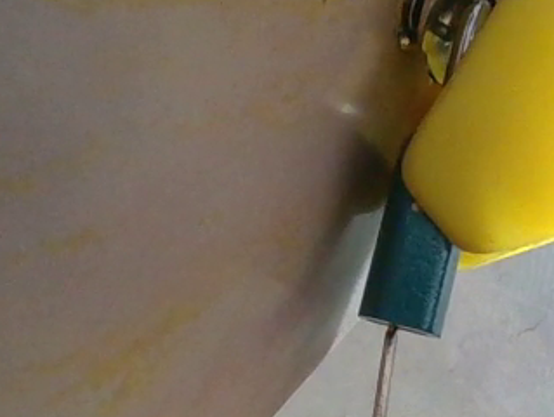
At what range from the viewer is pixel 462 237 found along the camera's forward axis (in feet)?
0.28

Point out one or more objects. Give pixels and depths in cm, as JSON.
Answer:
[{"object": "key", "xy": [408, 266], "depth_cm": 8.7}]

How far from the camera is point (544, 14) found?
0.07m

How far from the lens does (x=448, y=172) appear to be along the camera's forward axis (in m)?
0.08

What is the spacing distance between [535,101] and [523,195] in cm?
1.1

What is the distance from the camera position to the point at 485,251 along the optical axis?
8.3 centimetres

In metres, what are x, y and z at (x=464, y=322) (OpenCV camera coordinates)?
(0.096, 0.058, 0.336)

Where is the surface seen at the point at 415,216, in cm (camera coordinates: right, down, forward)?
(1.8, 0.1, 8.8)

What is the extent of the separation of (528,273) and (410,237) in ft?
1.15

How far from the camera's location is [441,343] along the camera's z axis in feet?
1.03

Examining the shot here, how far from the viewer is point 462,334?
12.95 inches

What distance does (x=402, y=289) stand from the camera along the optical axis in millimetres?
86

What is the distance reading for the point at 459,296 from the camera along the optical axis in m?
0.34
